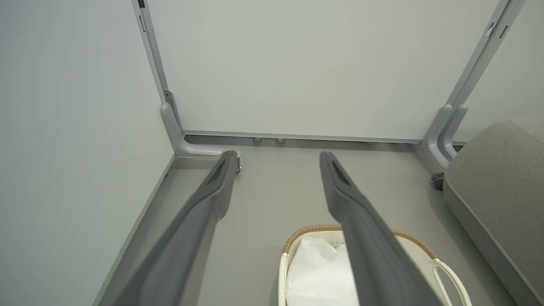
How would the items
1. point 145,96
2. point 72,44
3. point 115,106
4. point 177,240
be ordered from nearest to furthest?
point 177,240
point 72,44
point 115,106
point 145,96

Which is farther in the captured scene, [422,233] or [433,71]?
[433,71]

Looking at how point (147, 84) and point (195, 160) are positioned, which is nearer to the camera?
point (147, 84)

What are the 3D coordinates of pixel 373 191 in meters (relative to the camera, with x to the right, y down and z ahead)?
(0.335, 0.153, 0.686)

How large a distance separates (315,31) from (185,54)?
1.237ft

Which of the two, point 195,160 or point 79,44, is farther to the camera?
point 195,160

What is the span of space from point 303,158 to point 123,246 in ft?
1.964

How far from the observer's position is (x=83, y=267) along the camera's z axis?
0.325 meters

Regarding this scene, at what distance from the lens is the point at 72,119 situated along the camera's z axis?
0.979 feet

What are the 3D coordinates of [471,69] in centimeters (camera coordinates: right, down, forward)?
(63.6, -24.6, 63.9)

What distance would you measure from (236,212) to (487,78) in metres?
0.925

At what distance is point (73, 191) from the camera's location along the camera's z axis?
30.5cm

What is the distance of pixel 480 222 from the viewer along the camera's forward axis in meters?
0.480

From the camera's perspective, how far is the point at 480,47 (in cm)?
60.0

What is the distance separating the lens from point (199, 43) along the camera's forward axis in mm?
583

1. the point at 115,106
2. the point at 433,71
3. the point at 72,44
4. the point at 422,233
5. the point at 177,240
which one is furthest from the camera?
the point at 433,71

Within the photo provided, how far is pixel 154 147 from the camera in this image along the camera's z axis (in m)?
0.543

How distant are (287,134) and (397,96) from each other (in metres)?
0.393

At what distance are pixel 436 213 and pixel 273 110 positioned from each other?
612 millimetres

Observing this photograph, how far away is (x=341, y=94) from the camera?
0.685 meters

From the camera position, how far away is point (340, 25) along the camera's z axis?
1.836 ft

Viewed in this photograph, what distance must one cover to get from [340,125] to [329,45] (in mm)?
285

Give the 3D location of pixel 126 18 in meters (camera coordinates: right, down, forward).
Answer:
(-0.296, -0.257, 0.403)
